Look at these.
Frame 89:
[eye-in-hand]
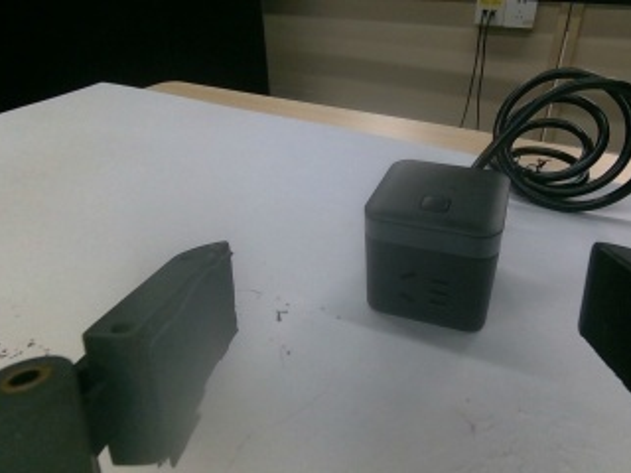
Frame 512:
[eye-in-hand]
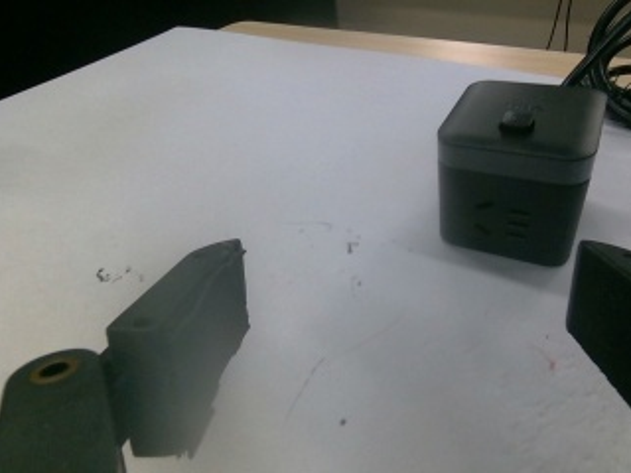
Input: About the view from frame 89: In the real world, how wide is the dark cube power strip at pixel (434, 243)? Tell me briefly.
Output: Maybe 5.6cm.
